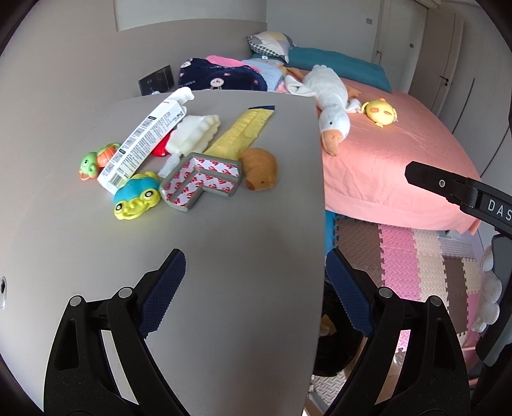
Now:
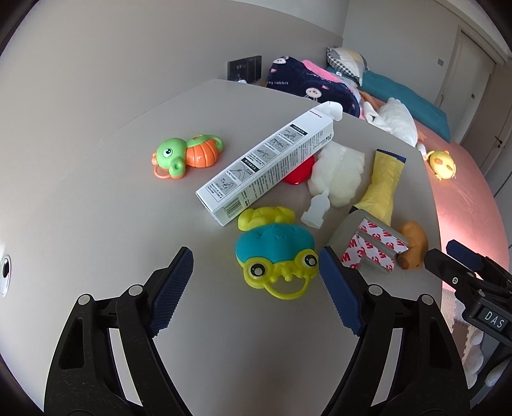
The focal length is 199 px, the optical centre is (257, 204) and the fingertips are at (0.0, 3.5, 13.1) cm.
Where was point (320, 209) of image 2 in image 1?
[169, 164]
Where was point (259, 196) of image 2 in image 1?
[135, 170]
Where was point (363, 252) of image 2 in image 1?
[201, 183]
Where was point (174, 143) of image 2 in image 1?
[89, 155]
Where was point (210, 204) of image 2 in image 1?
[103, 183]
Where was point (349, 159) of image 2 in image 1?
[197, 123]
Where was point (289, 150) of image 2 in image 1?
[143, 133]
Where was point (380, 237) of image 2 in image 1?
[214, 168]
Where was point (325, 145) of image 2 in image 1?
[180, 121]
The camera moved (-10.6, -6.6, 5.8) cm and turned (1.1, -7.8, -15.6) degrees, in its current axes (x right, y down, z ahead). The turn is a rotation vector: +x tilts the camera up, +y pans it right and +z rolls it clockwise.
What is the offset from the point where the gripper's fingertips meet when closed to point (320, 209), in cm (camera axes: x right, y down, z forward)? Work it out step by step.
In image 1: (169, 164)
Lens distortion: too large to triangulate
Estimated depth ≈ 16.0 cm
Right of the camera = (x − centre x) × depth / focal length = (320 − 257) × 16.0 / 199 = 5.1 cm
Down from the camera = (y − centre y) × depth / focal length = (209 − 204) × 16.0 / 199 = 0.4 cm
From the fingertips = (right, down, depth) − fingertips = (5.1, 0.4, 16.0) − (0.0, 3.5, 13.1) = (5.1, -3.1, 2.9) cm
Would the fingertips close on that exact spot? no
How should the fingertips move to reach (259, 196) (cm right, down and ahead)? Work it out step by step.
In image 1: (135, 170)
Lens distortion: too large to triangulate
Estimated depth ≈ 16.7 cm
Right of the camera = (x − centre x) × depth / focal length = (259 − 257) × 16.7 / 199 = 0.2 cm
Down from the camera = (y − centre y) × depth / focal length = (196 − 204) × 16.7 / 199 = -0.7 cm
From the fingertips = (right, down, depth) − fingertips = (0.2, -0.7, 16.7) − (0.0, 3.5, 13.1) = (0.2, -4.2, 3.6) cm
Would the fingertips close on that exact spot? no
